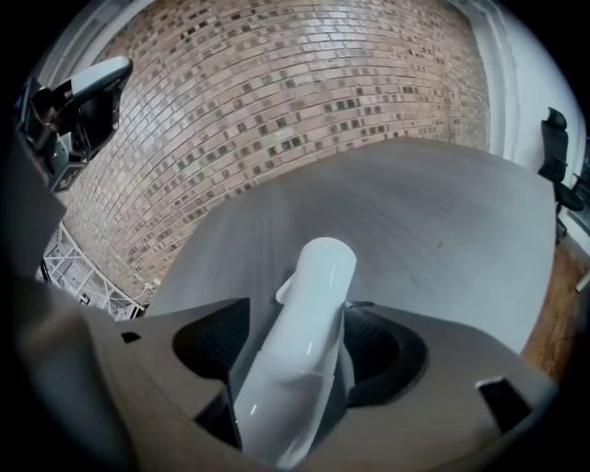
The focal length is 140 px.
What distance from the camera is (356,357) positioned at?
6.1cm

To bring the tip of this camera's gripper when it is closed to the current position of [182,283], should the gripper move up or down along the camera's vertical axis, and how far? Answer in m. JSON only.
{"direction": "down", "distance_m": 0.056}

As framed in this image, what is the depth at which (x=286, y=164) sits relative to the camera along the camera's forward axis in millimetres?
728

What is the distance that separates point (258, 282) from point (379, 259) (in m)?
0.155

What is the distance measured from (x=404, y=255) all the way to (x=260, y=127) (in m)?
0.790

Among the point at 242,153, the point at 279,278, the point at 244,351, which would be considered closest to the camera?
the point at 244,351

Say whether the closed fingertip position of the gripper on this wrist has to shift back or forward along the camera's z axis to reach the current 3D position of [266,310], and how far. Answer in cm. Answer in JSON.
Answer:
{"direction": "forward", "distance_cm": 3.7}

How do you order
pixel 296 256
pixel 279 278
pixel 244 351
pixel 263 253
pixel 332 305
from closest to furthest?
pixel 332 305, pixel 244 351, pixel 279 278, pixel 296 256, pixel 263 253

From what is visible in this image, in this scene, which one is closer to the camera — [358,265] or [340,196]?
[358,265]

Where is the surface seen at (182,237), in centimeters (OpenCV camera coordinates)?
(-84.7, 3.5, 86.7)

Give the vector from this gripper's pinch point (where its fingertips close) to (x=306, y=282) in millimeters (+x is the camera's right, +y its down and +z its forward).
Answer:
(14, -18, -12)

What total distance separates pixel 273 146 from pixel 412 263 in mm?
770

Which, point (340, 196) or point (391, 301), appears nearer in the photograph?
point (391, 301)

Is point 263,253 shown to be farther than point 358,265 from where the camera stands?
Yes

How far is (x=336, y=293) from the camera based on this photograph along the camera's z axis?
93 millimetres

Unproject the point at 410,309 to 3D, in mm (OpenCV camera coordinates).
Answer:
(99, 66, 91)

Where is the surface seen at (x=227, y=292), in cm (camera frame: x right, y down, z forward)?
(-10.1, 8.9, 18.4)

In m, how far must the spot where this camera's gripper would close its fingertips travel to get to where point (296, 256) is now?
0.090

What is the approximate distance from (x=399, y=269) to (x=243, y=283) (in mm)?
197

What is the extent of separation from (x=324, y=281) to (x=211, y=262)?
26.1 centimetres

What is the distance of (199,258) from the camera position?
0.293m

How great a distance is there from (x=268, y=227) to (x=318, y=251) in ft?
0.662

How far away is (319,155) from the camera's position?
72.2 cm

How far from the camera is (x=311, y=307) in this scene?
8.4cm

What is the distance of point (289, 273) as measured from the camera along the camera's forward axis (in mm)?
175

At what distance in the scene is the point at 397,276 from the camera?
11.9 centimetres

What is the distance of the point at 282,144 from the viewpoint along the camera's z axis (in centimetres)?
66.3
